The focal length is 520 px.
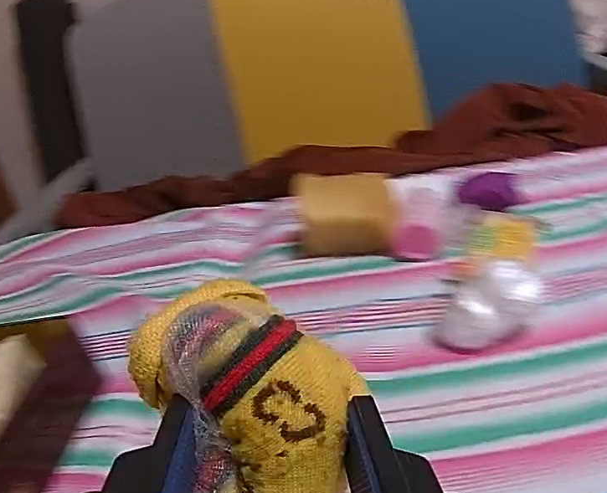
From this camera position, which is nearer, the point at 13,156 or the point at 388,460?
the point at 388,460

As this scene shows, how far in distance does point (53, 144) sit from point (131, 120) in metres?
0.288

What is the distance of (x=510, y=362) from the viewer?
0.876 feet

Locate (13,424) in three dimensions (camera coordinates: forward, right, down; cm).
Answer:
(23.2, -15.3, 9.4)

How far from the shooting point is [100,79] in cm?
107.4

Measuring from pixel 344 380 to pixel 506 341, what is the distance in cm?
19.5

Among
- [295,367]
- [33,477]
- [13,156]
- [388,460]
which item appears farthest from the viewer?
[13,156]

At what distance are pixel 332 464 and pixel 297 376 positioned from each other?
0.023 metres

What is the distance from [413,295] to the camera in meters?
0.343

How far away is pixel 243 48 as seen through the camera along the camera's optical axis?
1.003m

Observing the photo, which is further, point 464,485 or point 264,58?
point 264,58

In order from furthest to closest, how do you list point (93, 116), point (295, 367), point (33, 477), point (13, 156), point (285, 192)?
1. point (13, 156)
2. point (93, 116)
3. point (285, 192)
4. point (33, 477)
5. point (295, 367)

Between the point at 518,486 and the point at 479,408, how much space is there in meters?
0.053

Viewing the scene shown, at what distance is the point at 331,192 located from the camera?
15.67 inches

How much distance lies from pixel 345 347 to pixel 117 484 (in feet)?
0.773

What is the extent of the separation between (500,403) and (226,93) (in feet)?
3.016

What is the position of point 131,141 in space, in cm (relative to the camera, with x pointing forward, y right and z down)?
(109.3, -37.9, -23.7)

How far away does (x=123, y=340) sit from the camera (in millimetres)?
365

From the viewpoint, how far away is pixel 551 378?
24.7 cm

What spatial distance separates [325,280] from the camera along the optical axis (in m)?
0.384

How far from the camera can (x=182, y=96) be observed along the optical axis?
1.047m

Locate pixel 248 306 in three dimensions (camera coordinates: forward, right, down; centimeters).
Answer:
(12.2, -1.3, 1.4)
